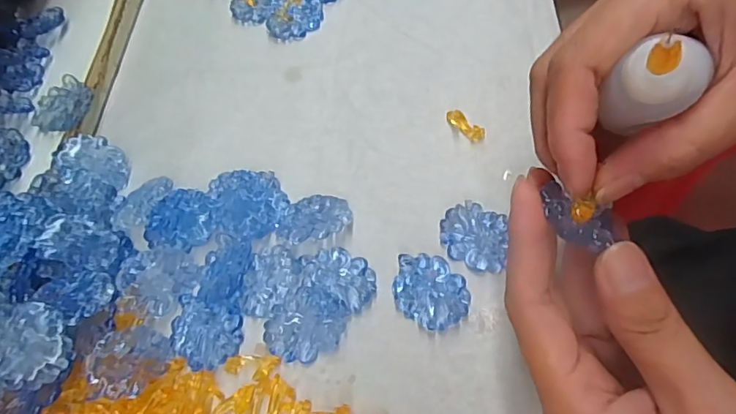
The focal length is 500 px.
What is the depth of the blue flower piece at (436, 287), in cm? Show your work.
Edges: (431, 256), (431, 331)
True size ≈ 3.4 cm
Size in the image = 331 - 256 = 75 px
Distance from the camera = focal length * true size / size in the image = 500 * 3.4 / 75 = 22.7 cm
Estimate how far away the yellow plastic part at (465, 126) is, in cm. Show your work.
Edges: (447, 112), (483, 139)
True size ≈ 2.4 cm
Size in the image = sqrt((483 - 447)^2 + (139 - 112)^2) = 45 px
Distance from the camera = focal length * true size / size in the image = 500 * 2.4 / 45 = 26.7 cm
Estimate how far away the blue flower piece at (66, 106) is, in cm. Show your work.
Edges: (77, 79), (41, 131)
True size ≈ 3.6 cm
Size in the image = sqrt((77 - 41)^2 + (131 - 79)^2) = 63 px
Distance from the camera = focal length * true size / size in the image = 500 * 3.6 / 63 = 28.6 cm
